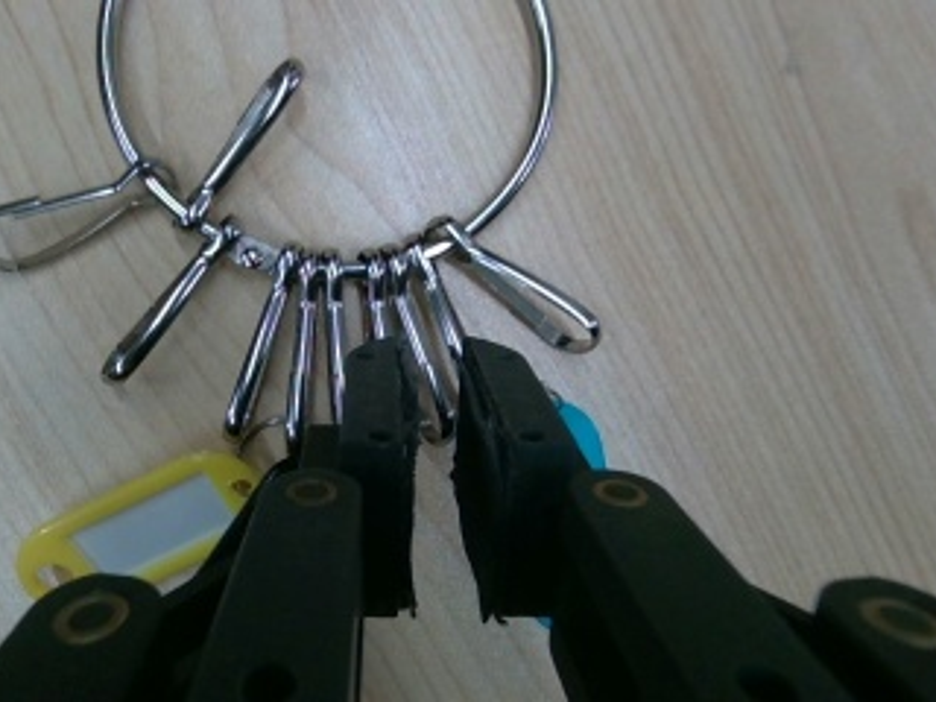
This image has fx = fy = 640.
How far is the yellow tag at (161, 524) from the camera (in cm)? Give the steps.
Physical span ~ 4.9 cm
Edge pixels: (27, 588), (260, 478)
Apparent span = sqrt((260 - 27)**2 + (588 - 478)**2) = 258 px
Depth = focal length * physical span / apparent span = 640 * 4.9 / 258 = 12.2 cm
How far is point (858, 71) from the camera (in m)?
0.129
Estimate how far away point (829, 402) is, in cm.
13.1
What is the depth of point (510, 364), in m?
0.092
